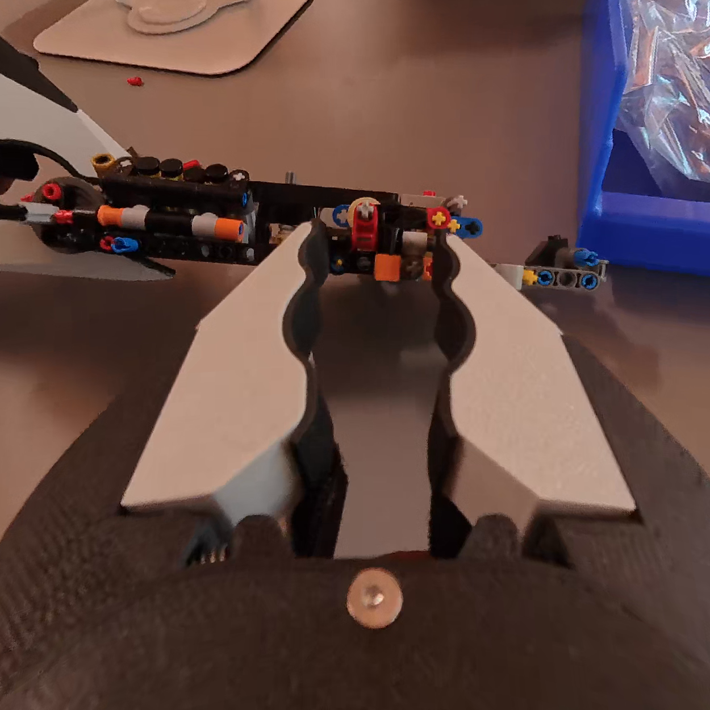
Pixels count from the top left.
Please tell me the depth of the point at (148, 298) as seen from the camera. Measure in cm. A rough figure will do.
Somewhere near 24 centimetres.

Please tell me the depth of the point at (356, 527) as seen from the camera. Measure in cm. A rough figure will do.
Somewhere near 18 centimetres.

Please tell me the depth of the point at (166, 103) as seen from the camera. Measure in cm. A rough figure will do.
Somewhere near 33 centimetres.

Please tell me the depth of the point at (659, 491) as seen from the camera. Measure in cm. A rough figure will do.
Somewhere near 7 centimetres.

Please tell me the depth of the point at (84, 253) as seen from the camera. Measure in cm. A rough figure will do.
Somewhere near 19 centimetres.

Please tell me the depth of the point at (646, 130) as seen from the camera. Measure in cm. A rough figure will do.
Somewhere near 16 centimetres.

